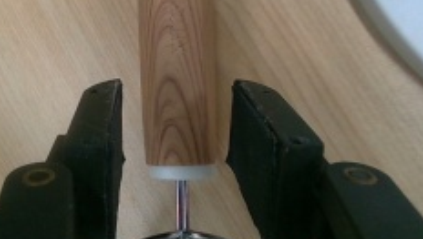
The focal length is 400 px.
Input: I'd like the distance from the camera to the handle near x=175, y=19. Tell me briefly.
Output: 97 millimetres, roughly.
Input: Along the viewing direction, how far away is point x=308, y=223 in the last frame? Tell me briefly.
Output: 81 millimetres from the camera.
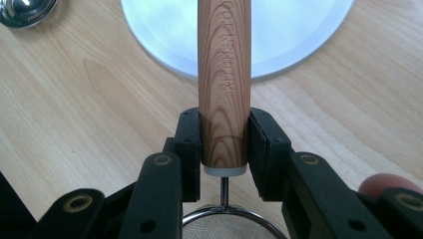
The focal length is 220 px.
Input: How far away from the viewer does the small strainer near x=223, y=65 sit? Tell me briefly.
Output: Around 90 millimetres.
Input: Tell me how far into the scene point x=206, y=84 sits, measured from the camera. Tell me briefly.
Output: The depth is 93 millimetres.
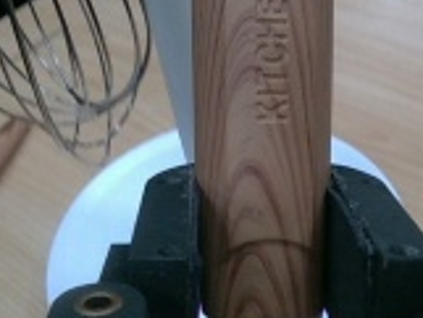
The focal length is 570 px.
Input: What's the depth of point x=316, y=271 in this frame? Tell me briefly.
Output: It's about 93 millimetres away.
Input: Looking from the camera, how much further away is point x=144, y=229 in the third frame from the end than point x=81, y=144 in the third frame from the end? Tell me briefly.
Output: 76 millimetres, approximately.
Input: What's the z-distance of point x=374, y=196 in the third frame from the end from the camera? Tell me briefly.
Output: Approximately 71 millimetres.
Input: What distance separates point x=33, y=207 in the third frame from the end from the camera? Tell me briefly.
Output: The depth is 60 millimetres.
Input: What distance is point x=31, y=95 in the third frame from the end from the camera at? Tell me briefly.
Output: 151 millimetres, roughly.
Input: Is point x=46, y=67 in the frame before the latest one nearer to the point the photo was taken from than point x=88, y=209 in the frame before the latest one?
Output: No
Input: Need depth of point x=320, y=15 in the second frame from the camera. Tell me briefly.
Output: Roughly 173 millimetres.
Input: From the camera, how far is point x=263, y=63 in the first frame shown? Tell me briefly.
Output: Point x=263, y=63 in the first frame shown sits about 134 millimetres away.
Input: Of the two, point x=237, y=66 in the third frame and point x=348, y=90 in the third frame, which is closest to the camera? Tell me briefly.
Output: That would be point x=237, y=66 in the third frame.
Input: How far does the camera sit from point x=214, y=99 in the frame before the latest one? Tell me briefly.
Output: Close to 92 millimetres.
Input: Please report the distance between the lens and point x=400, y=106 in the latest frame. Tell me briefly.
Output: It's roughly 400 millimetres from the lens.
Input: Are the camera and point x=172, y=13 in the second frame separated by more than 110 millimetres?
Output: Yes
